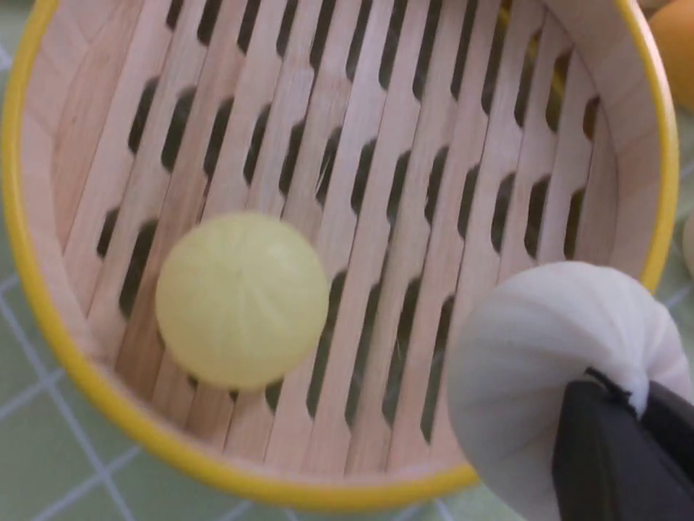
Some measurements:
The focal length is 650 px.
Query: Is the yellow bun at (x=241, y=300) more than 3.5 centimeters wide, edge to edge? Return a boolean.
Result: true
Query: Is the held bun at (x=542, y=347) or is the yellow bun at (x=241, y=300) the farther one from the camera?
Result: the yellow bun
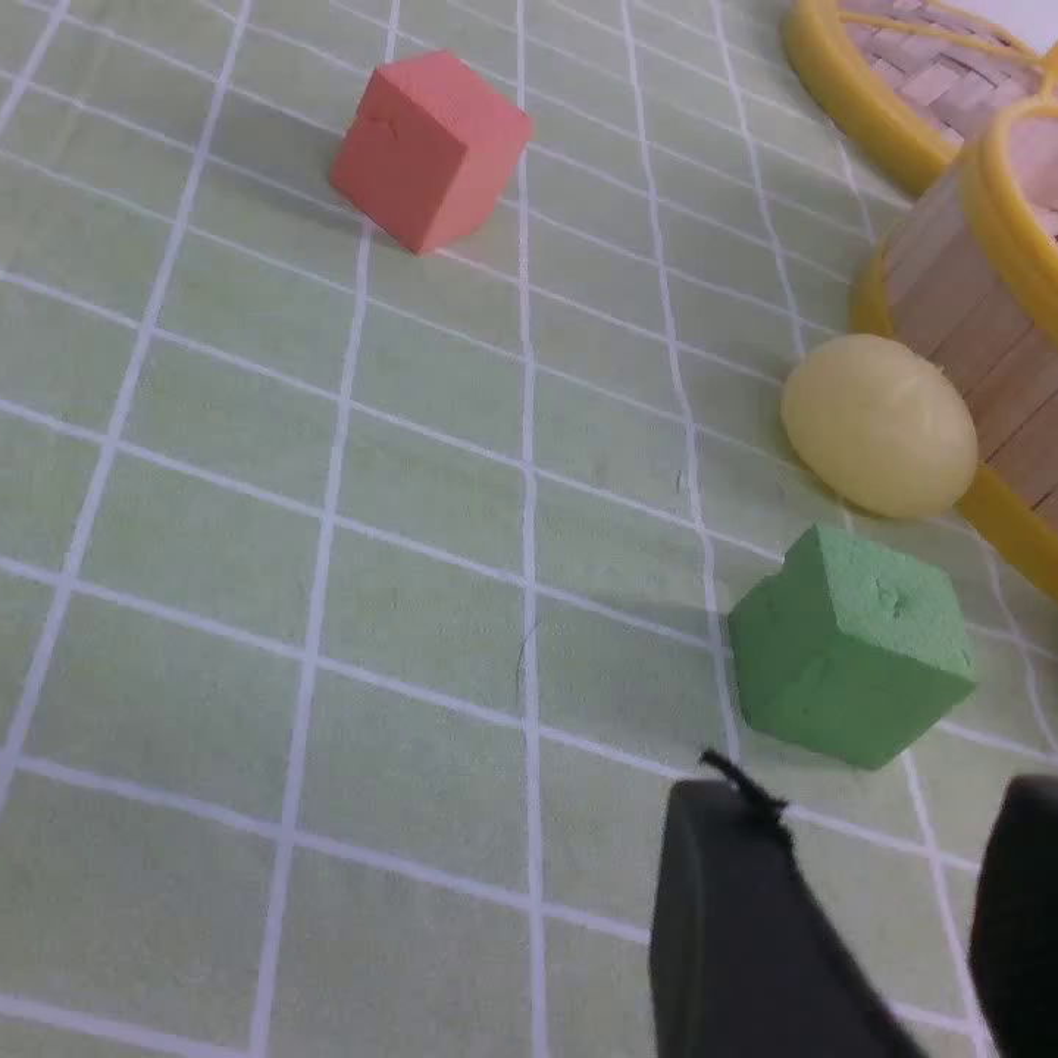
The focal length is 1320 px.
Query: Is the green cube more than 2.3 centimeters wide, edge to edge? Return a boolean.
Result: true
